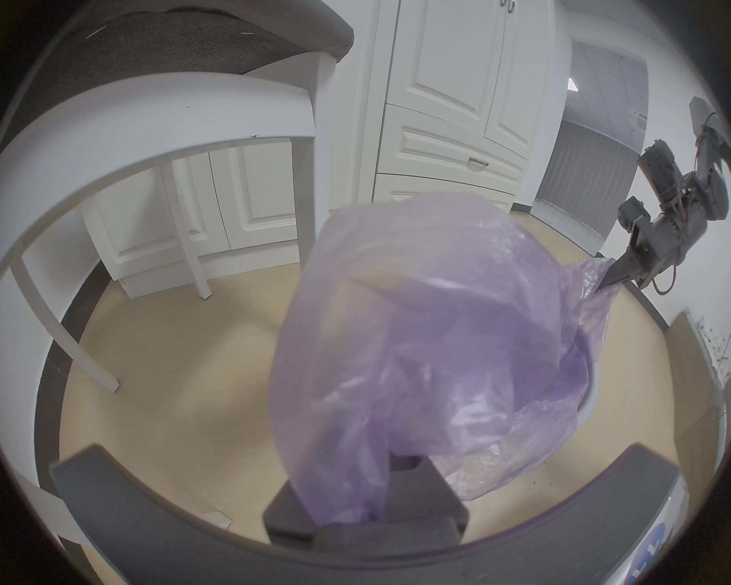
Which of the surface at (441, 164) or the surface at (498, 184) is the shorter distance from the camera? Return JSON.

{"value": "surface at (441, 164)"}

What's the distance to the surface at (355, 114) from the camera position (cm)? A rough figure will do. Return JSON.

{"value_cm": 36}

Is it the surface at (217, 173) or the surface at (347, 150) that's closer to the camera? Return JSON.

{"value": "surface at (217, 173)"}

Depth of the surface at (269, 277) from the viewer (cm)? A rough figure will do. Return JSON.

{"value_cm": 52}

